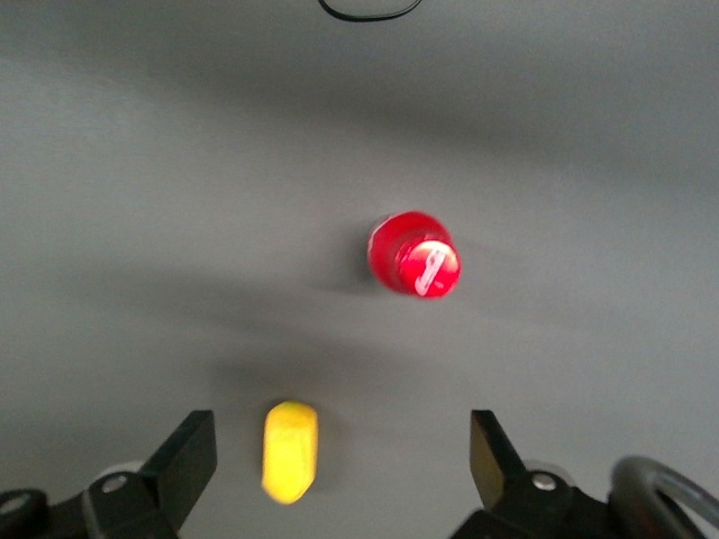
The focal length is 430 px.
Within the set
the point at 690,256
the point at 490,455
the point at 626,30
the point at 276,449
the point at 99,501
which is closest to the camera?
the point at 99,501

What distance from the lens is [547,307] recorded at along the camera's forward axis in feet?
1.21

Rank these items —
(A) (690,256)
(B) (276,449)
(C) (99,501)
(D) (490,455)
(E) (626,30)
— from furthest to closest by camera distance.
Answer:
(A) (690,256)
(E) (626,30)
(B) (276,449)
(D) (490,455)
(C) (99,501)

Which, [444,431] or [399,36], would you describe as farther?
[444,431]

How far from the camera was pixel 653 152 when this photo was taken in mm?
356

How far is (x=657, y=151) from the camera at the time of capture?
35.6 centimetres

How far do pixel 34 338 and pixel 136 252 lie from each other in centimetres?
11.3

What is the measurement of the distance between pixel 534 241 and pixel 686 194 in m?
0.14

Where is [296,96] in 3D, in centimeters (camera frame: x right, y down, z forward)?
(-5.4, -13.8, 34.1)

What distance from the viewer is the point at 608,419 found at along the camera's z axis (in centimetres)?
38.0

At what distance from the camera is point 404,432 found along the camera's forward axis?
14.69 inches

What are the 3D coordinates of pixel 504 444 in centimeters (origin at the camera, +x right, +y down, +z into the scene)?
(3.8, 4.7, 11.5)

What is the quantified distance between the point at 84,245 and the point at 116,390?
123 mm

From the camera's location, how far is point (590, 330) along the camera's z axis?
0.37 m

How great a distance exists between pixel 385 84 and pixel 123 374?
0.32m

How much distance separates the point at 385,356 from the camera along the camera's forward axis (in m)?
0.37

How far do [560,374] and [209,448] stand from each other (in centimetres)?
32.4

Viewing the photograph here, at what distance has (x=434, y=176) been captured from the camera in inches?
13.84

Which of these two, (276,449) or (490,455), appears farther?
(276,449)

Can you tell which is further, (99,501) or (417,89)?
(417,89)

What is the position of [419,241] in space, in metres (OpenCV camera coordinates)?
(0.022, -0.011, 0.175)

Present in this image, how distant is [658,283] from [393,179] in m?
0.25

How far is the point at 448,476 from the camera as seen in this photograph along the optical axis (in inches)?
14.90
